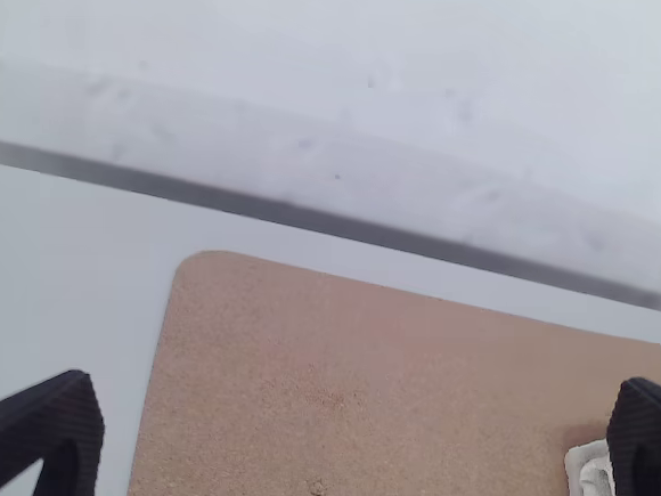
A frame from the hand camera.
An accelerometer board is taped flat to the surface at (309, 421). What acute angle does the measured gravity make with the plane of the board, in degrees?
89 deg.
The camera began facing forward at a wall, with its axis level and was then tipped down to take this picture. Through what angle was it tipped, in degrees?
45 deg.
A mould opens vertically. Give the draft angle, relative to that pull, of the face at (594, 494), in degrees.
36 deg.
